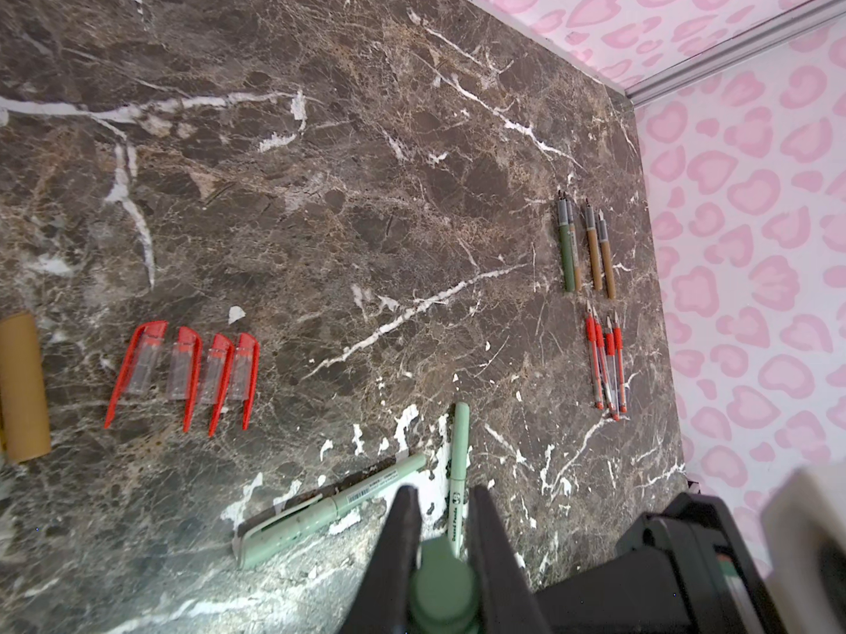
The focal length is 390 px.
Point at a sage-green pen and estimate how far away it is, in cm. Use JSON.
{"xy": [305, 519], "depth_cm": 24.0}
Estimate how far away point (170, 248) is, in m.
0.217
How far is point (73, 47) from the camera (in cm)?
19.8
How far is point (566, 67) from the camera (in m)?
0.572
